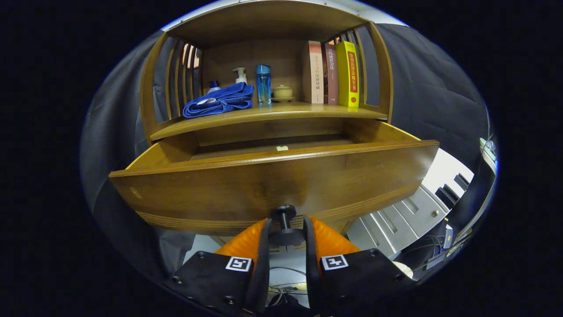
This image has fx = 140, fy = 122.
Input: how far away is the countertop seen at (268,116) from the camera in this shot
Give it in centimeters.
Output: 23.0 cm.
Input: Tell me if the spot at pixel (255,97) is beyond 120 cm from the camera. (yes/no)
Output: No.
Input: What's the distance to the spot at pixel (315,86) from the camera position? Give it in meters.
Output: 0.381 m.
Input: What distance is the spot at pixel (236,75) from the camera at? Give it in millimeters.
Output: 453 mm.
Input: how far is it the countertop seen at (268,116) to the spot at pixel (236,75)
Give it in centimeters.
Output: 42.2 cm.
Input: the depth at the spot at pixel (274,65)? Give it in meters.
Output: 0.454 m.
